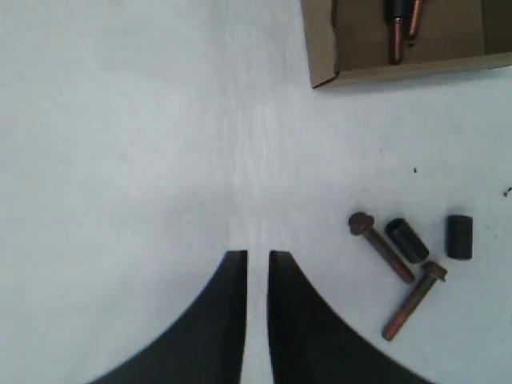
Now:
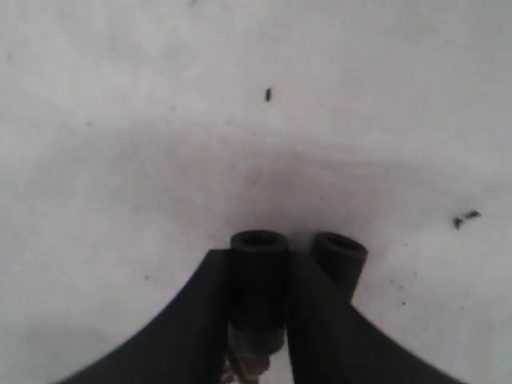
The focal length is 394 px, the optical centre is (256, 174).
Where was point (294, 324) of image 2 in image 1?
on the gripper
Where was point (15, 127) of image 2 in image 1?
[338, 239]
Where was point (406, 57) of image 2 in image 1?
[461, 153]
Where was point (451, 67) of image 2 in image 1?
[481, 148]
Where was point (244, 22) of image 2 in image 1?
[398, 170]
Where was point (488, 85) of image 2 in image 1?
[499, 147]
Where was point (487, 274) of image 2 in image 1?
out of view
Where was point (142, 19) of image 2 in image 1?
[365, 185]
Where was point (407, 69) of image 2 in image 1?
[464, 157]
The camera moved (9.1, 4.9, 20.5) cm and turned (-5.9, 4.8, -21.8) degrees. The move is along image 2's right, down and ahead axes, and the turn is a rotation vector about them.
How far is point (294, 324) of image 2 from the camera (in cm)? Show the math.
In image 1: it moves with the camera, so can't triangulate
Estimated depth ~ 10.1 cm
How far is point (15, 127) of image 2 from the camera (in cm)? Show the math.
In image 1: (338, 239)
Lens distortion: small
With the camera's turn undone = (338, 239) rotated by (5.9, -4.8, 21.8) degrees = (282, 217)
Parallax in x = 282 - 15 = 267 px
Pixels from centre = 282 - 256 = 26 px
Depth = (focal length * move right - pixels from centre * move ahead) / parallax = (394 * 9.1 - 26 * 20.5) / 267 = (3585.4 - 533) / 267 = 3052.4 / 267 = 11.4 cm
